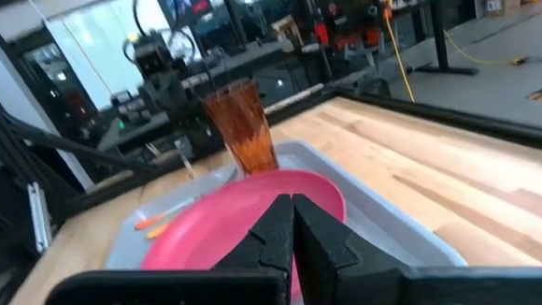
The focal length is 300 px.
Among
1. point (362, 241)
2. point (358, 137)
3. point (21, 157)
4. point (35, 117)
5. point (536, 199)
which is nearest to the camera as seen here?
point (362, 241)

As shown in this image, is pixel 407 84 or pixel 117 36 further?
pixel 407 84

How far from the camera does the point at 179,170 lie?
0.720 metres

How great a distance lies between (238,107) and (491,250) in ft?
1.141

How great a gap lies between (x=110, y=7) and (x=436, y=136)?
319.1 cm

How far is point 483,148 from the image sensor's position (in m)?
0.393

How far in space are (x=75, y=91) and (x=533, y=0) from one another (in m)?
5.991

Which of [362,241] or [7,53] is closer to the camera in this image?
[362,241]

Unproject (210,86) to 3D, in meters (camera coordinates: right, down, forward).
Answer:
(-0.215, -0.235, 1.078)

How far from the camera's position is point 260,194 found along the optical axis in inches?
17.61

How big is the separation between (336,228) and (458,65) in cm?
374.9

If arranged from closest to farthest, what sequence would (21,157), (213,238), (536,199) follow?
(536,199) → (213,238) → (21,157)

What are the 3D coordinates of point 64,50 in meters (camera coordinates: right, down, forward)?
(-1.889, -0.938, 2.722)

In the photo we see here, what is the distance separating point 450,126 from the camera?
467 millimetres

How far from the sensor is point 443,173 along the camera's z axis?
14.87 inches

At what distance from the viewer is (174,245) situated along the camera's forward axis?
405 mm

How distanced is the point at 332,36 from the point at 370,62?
1.591m

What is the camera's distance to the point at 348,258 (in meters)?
0.063

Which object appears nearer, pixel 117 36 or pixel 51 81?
pixel 117 36

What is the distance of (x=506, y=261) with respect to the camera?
250mm

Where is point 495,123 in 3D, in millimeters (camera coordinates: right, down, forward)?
(300, -39, 407)

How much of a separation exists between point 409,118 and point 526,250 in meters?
0.324

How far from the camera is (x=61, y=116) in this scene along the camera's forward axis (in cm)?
320.0
